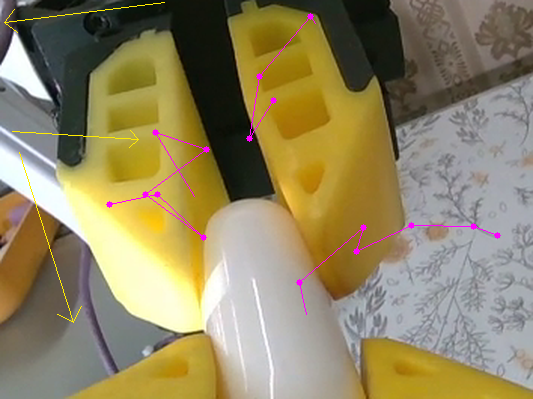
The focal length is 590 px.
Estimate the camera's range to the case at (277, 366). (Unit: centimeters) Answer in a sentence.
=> I'd estimate 7.7 cm.
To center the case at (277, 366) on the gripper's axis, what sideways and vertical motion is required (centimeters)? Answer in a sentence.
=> That's 0.3 cm left and 1.3 cm up.
